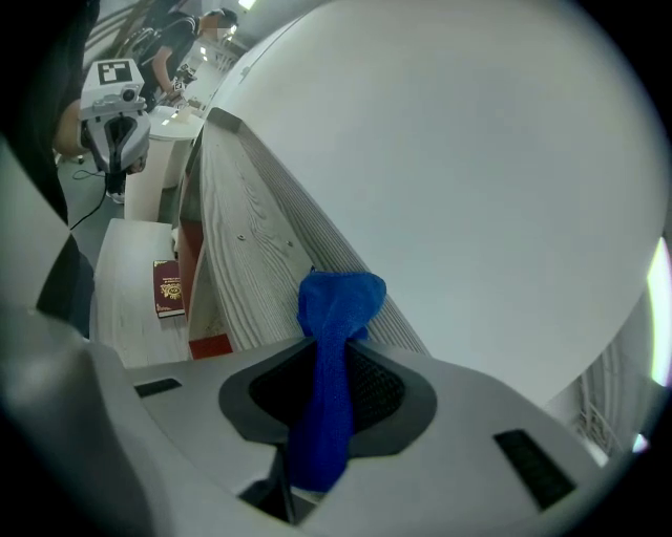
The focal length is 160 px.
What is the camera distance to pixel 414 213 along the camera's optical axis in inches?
5.81

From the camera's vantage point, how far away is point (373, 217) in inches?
6.80

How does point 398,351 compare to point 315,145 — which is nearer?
point 398,351

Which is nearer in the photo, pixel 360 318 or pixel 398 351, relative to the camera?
pixel 398 351

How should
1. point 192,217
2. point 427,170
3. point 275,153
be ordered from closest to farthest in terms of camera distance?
1. point 427,170
2. point 275,153
3. point 192,217

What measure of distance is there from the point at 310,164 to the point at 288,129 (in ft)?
0.465

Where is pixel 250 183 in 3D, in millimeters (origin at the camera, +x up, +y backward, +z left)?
(139, -238, 143)

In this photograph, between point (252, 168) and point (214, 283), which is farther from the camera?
point (252, 168)

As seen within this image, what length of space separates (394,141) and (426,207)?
9.4 cm

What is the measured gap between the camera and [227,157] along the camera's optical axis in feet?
0.800

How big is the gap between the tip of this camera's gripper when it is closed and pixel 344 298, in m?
0.033

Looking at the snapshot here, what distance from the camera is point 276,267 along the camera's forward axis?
0.152 metres

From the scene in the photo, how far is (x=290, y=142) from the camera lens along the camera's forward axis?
0.259m

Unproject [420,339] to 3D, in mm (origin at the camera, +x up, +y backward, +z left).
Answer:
(-81, -146, -93)

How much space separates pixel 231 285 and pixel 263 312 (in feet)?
0.103

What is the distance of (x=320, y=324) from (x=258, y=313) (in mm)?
47

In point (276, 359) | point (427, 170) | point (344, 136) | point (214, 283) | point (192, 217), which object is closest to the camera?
point (276, 359)

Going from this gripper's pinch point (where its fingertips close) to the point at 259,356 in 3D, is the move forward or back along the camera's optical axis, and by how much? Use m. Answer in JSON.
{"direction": "back", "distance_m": 0.033}

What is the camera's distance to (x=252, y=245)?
0.490 ft

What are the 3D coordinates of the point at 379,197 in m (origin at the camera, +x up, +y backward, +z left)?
(0.074, -0.168, -0.052)

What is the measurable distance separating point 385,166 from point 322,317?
0.175 metres

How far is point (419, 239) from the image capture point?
146mm

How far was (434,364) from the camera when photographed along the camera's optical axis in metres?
0.061

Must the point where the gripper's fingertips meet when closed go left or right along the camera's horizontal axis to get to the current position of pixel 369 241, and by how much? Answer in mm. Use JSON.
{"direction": "right", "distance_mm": 47}

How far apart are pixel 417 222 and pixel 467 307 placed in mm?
96

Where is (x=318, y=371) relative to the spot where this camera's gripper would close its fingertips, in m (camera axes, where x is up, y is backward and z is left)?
(-0.019, 0.015, 0.003)

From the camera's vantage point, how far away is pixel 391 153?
0.519 feet
